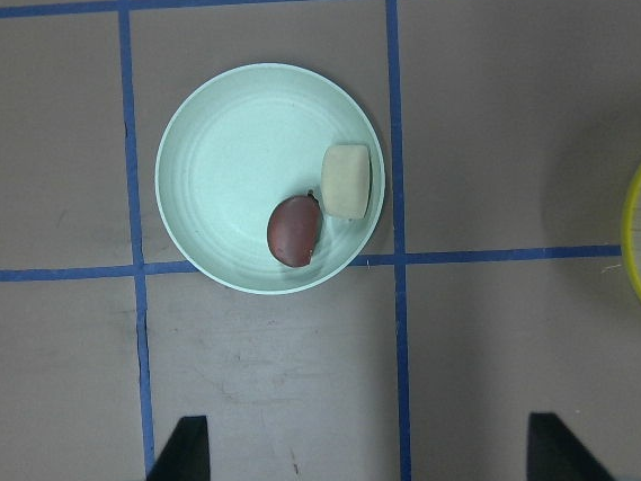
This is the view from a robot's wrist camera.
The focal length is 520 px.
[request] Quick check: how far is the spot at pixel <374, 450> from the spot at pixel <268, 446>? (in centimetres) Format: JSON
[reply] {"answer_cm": 10.0}
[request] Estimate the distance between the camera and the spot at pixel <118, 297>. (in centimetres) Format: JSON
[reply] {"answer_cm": 49.2}
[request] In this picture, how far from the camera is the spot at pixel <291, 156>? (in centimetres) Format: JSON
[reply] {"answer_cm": 47.5}
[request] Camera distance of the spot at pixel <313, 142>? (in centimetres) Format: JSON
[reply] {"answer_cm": 47.3}
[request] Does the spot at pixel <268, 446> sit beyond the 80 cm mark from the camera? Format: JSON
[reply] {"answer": false}
